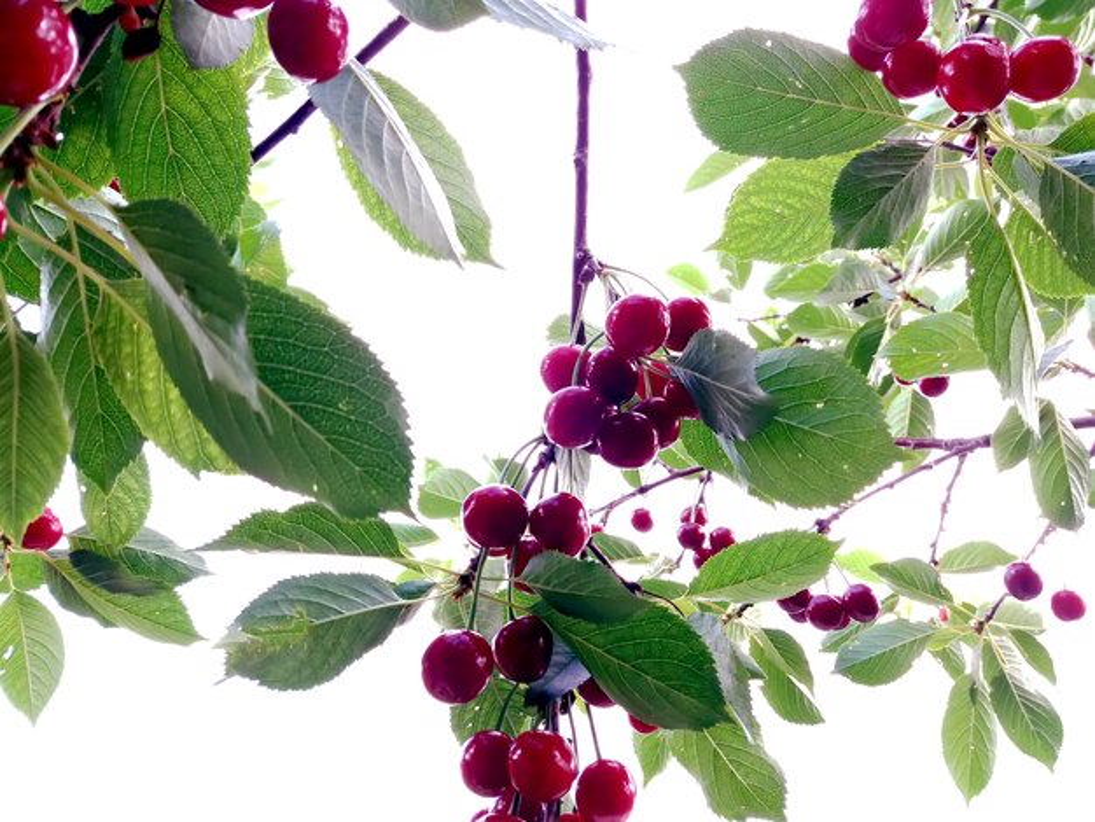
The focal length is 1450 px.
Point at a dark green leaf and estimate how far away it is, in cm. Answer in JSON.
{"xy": [786, 97], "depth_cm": 42.3}
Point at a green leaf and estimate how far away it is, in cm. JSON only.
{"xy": [308, 410], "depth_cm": 30.9}
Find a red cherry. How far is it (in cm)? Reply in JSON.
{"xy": [975, 76], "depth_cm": 39.3}
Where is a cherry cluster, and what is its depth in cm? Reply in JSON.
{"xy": [623, 383], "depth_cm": 42.2}
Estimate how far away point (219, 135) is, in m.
0.366
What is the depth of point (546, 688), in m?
0.389
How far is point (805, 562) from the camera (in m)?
0.433
